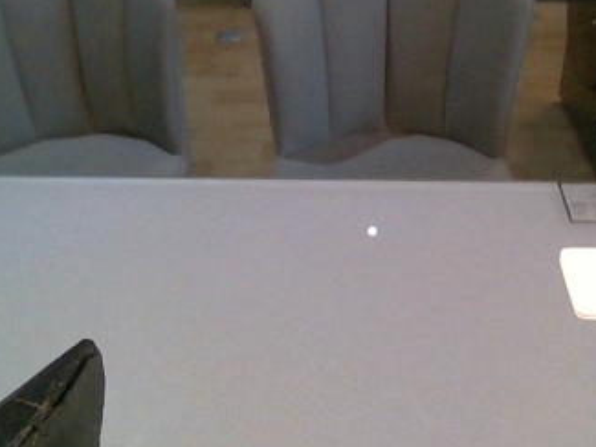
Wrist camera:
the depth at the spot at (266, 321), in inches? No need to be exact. roughly 25in
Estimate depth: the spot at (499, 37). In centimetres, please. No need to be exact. roughly 120cm
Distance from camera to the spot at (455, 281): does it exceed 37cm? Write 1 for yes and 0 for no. 1
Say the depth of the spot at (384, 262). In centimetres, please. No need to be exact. roughly 69cm
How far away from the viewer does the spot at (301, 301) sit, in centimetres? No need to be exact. roughly 65cm
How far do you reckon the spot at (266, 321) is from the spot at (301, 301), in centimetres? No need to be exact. roughly 4cm
